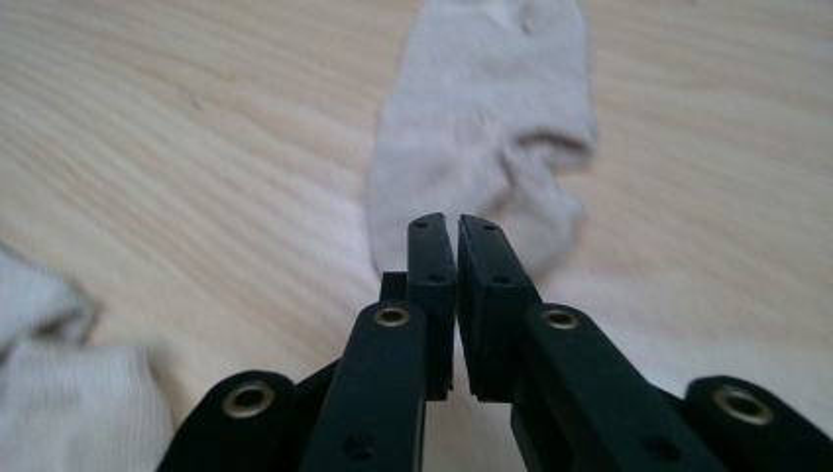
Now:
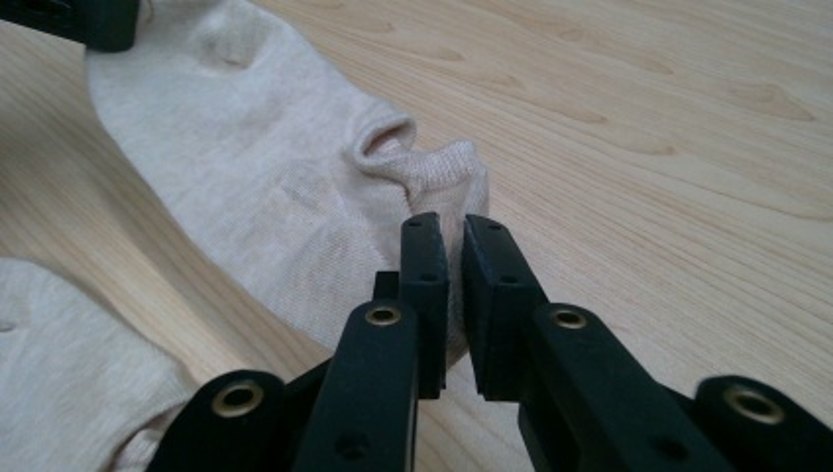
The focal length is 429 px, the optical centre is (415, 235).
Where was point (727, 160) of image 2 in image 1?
[614, 44]
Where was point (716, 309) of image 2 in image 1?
[601, 172]
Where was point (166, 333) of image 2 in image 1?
[59, 259]
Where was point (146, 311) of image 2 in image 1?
[36, 242]
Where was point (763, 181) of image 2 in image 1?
[646, 59]
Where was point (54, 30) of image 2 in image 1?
moved
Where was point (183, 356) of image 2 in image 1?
[78, 277]
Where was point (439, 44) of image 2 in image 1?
out of view
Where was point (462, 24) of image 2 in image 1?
out of view
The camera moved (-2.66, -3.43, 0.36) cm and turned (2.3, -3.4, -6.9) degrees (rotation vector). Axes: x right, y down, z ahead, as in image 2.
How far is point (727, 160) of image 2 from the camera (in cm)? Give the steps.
Same point in image 1: (614, 44)
Lens distortion: small
Without the rotation = (614, 44) rotated by (-2.3, 3.4, 6.9) degrees = (663, 86)
Disparity in y = 86 - 160 = -74 px
Pixels from centre = 86 - 235 = -149 px
Depth = (focal length · move down - pixels from centre · move ahead) / disparity = (429 · (-3.43) - (-149) · 0.36) / (-74) = (-1471.47 - (-53.64)) / (-74) = -1417.83 / (-74) = 19.2 cm
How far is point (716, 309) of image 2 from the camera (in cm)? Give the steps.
Same point in image 1: (601, 172)
Lens distortion: small
Without the rotation = (601, 172) rotated by (-2.3, 3.4, 6.9) degrees = (637, 213)
Disparity in y = 213 - 309 = -96 px
Pixels from centre = 213 - 235 = -22 px
Depth = (focal length · move down - pixels from centre · move ahead) / disparity = (429 · (-3.43) - (-22) · 0.36) / (-96) = (-1471.47 - (-7.92)) / (-96) = -1463.55 / (-96) = 15.2 cm
